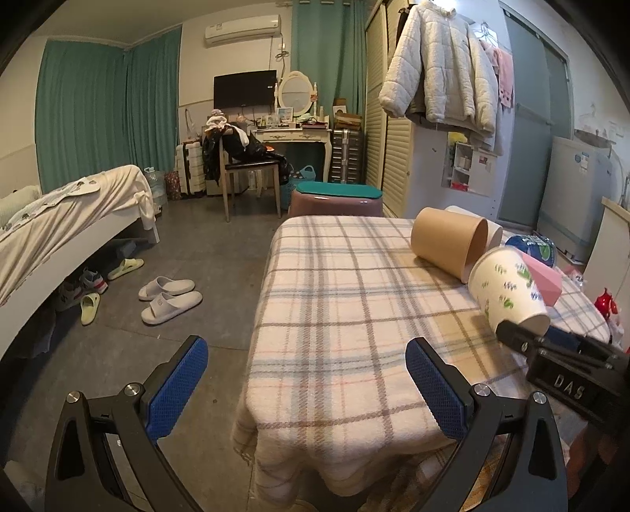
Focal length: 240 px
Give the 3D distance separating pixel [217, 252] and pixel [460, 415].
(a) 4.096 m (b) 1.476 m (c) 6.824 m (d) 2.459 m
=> b
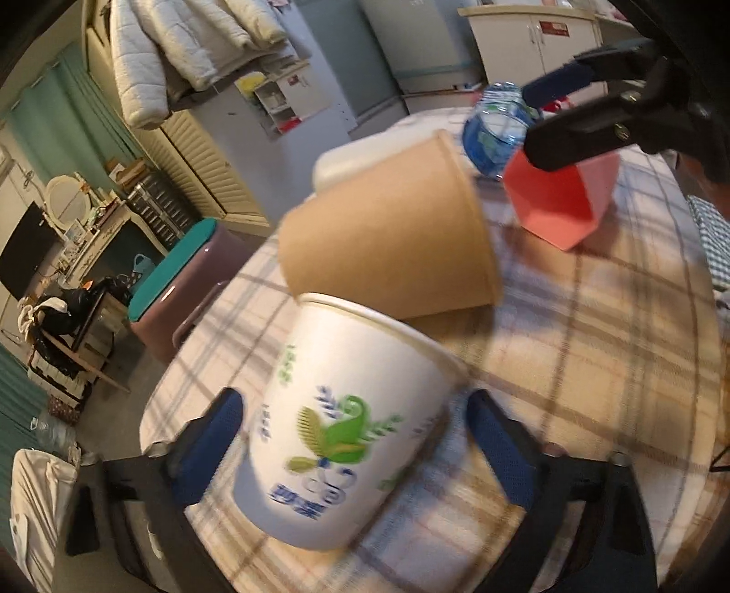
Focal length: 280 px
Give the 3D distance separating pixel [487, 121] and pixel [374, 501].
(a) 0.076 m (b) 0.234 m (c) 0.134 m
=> b
